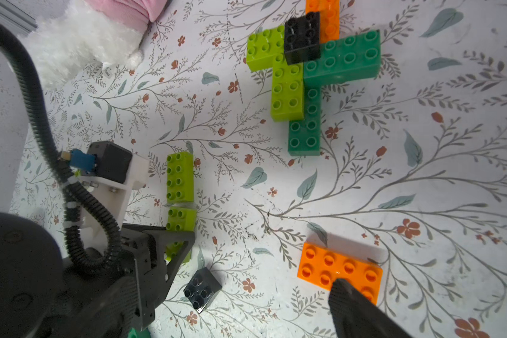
In this picture, the small lime brick seen at <180, 161> is positioned, with respect to the orange brick seen at <324, 265>, to the left.
the depth move for the orange brick seen at <324, 265> to reach the small lime brick seen at <180, 161>, relative to the camera, is farther
In this shot, the vertical image direction of the small lime brick seen at <180, 161> with respect to the orange brick seen at <324, 265> is up.
